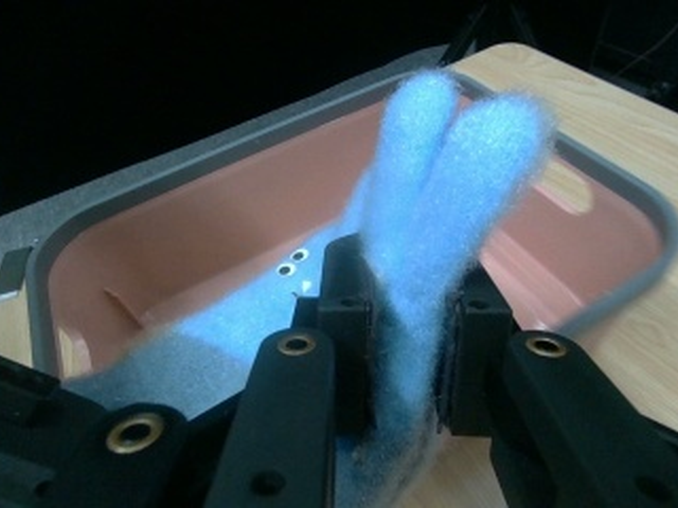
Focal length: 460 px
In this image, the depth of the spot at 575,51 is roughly 1.25 m.
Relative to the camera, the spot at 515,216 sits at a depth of 0.29 m.
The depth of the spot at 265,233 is 0.32 m.
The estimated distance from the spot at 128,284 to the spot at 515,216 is 0.24 m.
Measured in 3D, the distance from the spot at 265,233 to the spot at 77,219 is 0.11 m.
